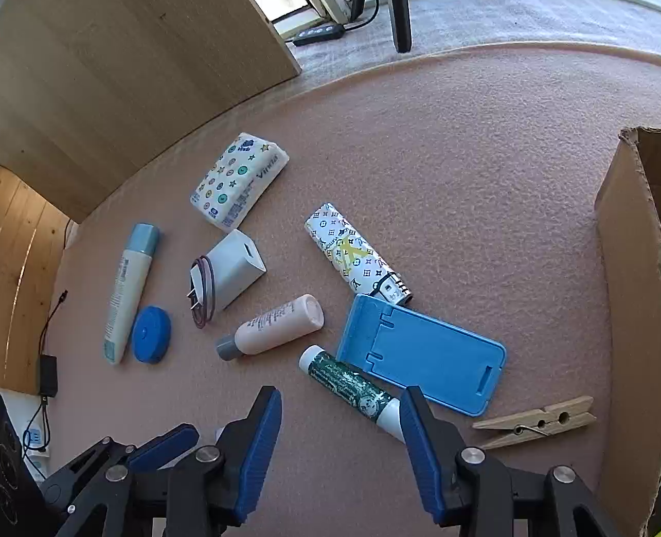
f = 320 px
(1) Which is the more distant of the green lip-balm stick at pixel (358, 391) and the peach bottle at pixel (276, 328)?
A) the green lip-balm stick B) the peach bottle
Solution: B
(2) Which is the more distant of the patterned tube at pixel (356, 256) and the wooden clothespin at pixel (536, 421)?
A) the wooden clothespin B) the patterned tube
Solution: B
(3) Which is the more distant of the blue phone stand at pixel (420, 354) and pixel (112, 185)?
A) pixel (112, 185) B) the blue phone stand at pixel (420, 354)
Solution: A
